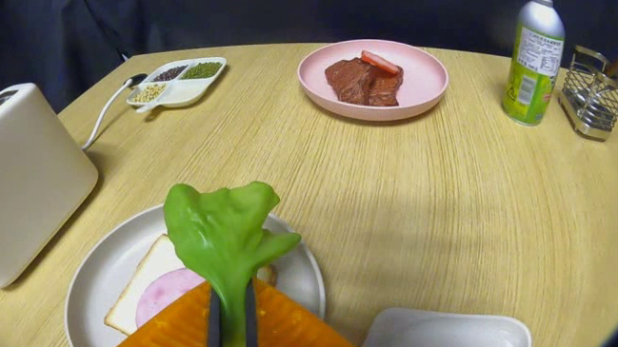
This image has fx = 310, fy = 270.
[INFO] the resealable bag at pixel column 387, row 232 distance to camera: no resealable bag in view
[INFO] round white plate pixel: column 97, row 272
